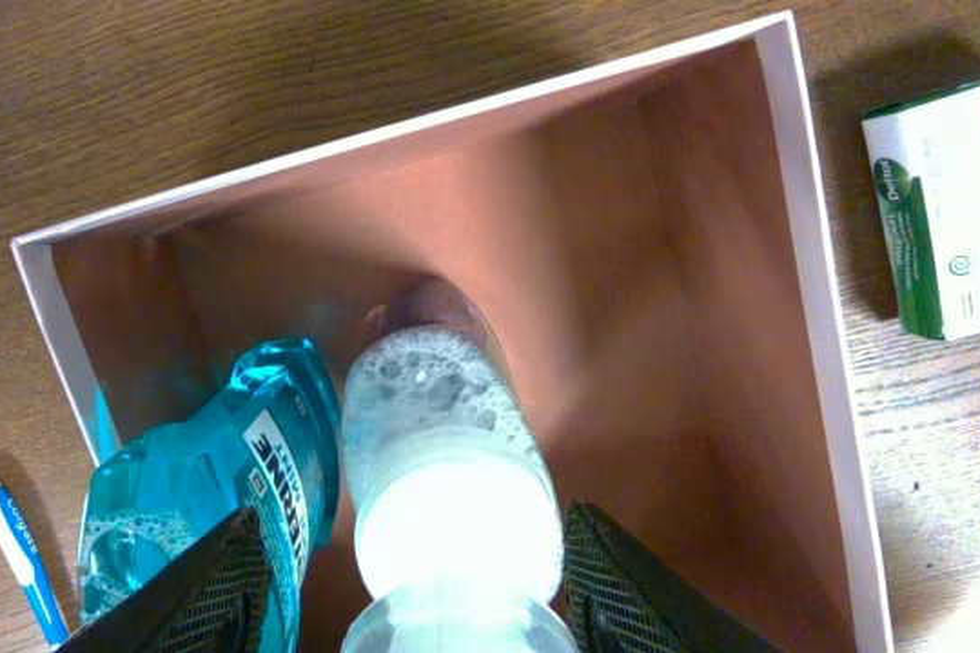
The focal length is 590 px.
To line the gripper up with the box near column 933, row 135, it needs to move 0.175 metres right.
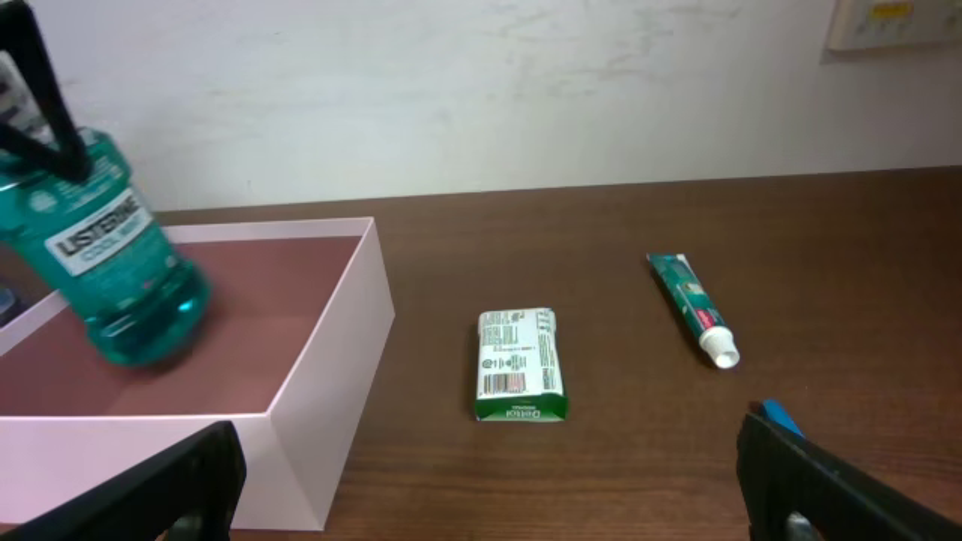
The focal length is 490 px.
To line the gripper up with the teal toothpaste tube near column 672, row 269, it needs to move 0.163 metres right.
